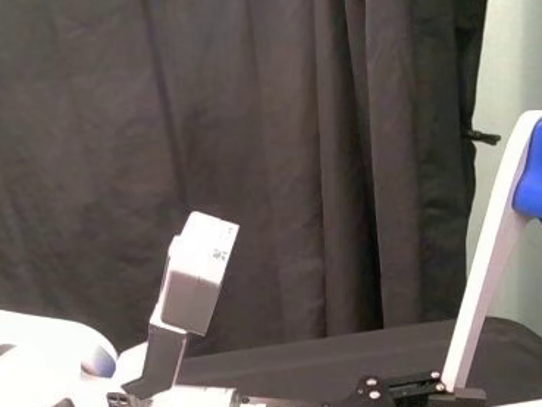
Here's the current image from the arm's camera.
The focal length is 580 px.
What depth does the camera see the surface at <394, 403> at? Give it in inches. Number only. 13.2
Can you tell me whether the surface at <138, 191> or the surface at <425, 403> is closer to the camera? surface at <425, 403>
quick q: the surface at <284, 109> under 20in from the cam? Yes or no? no
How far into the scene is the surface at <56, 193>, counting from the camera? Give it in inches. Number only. 46.8
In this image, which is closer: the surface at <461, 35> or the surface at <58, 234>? surface at <461, 35>
